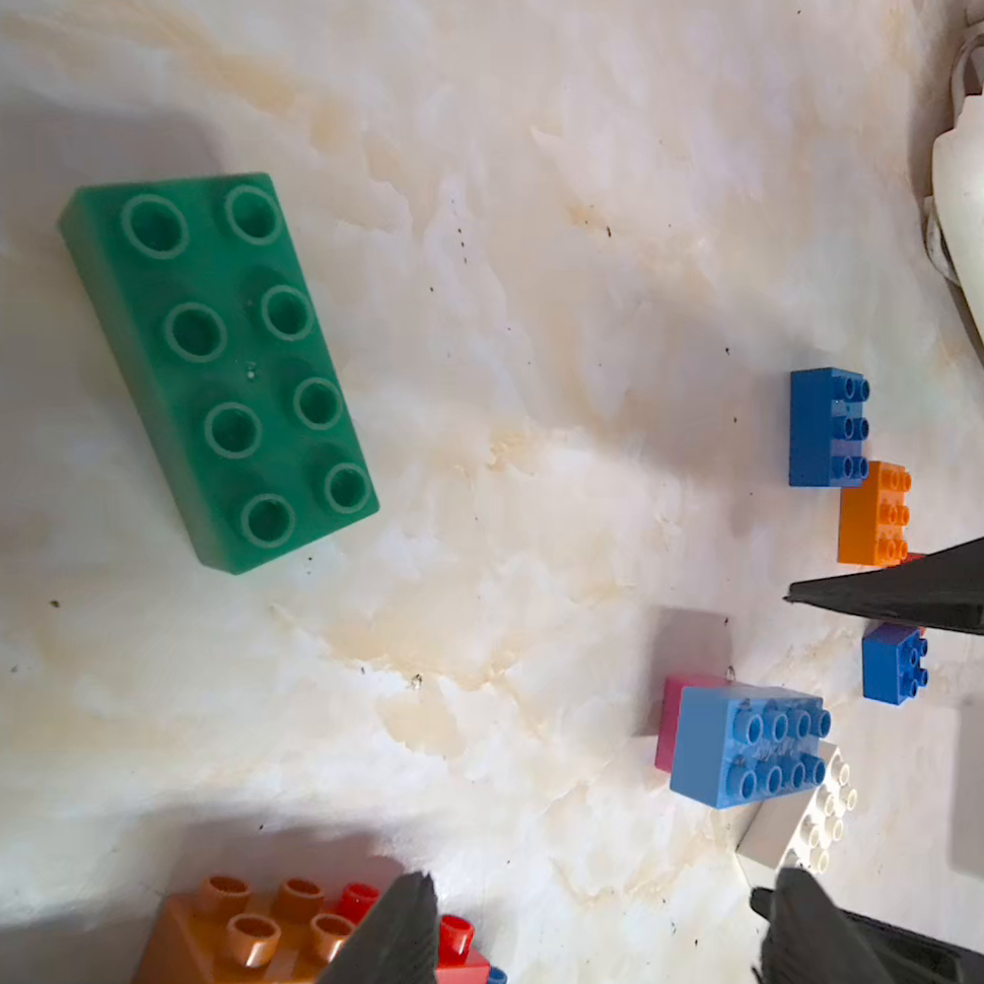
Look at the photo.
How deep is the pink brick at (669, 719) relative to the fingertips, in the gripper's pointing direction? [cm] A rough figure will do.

13cm in the pointing direction.

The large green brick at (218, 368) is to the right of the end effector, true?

nope

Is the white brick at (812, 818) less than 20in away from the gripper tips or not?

yep

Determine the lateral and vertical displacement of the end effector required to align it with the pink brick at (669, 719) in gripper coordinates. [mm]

The gripper should go 27mm to the right and 77mm down.

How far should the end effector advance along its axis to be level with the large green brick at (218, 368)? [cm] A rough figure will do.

That'd be 5cm.

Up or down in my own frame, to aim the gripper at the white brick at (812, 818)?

Shift down.

